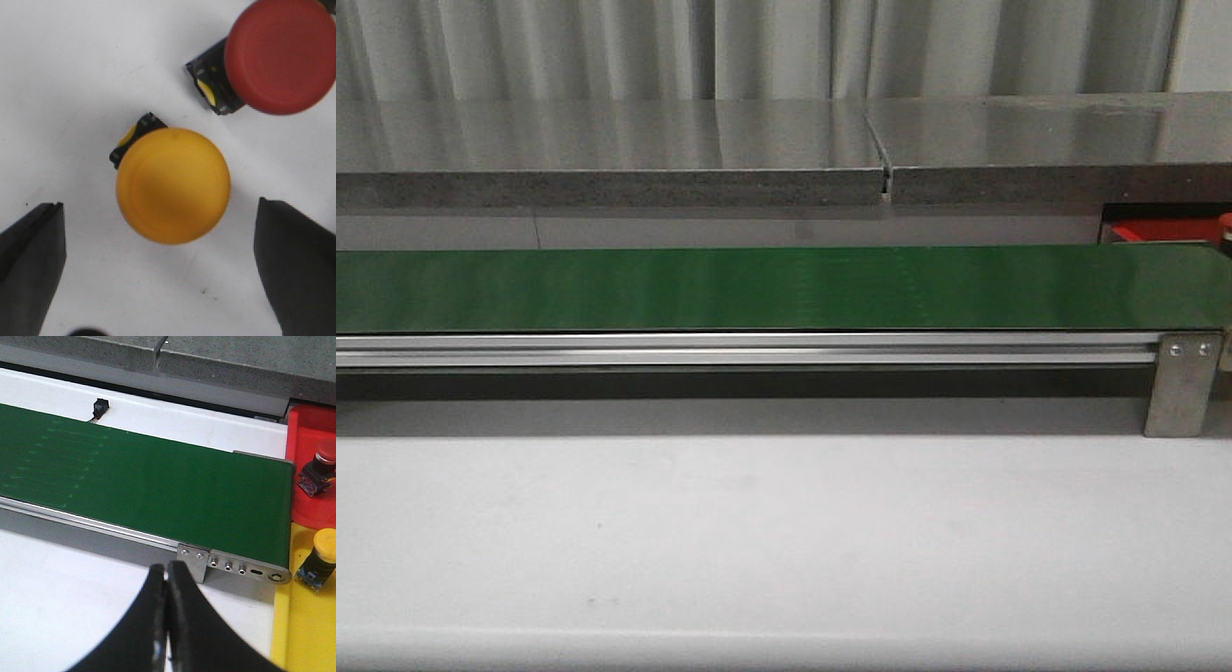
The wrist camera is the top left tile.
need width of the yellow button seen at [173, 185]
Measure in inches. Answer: Something like 1.5 in.
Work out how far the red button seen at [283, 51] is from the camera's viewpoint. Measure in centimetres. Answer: 11.8 cm from the camera.
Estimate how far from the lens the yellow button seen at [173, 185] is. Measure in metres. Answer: 0.118 m or so.
